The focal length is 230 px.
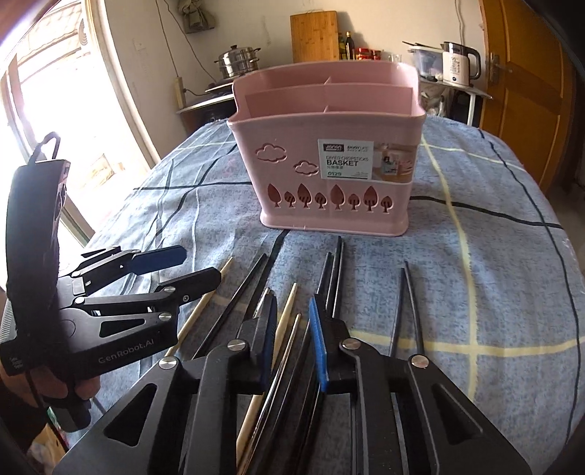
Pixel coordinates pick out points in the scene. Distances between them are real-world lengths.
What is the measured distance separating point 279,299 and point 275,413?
0.084m

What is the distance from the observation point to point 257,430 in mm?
104

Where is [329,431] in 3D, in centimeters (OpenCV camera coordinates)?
(2.3, 11.1, 9.8)

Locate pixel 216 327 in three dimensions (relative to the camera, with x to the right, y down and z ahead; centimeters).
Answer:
(-5.7, 6.2, 15.6)

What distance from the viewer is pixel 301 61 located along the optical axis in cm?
109.4

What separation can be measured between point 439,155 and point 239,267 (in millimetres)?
309

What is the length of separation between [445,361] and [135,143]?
159.5 cm

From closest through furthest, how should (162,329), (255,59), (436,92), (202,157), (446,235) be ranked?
(162,329) < (446,235) < (202,157) < (436,92) < (255,59)

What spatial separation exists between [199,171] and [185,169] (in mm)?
48

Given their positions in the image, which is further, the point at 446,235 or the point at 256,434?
the point at 446,235

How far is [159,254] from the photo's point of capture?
169mm

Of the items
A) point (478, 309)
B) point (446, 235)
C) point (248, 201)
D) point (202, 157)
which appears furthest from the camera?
point (202, 157)

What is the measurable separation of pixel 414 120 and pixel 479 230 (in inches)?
5.37

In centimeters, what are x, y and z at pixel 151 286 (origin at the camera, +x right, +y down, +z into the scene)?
(-14.1, 4.2, 19.4)

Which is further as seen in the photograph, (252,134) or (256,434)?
(252,134)

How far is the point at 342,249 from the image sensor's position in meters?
0.184

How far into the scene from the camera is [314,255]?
185 mm

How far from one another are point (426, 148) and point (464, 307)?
0.256 metres

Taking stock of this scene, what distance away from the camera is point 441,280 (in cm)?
14.5

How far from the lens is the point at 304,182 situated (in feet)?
0.577

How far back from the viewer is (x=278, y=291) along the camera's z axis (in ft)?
0.556

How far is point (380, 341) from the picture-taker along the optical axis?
130 millimetres
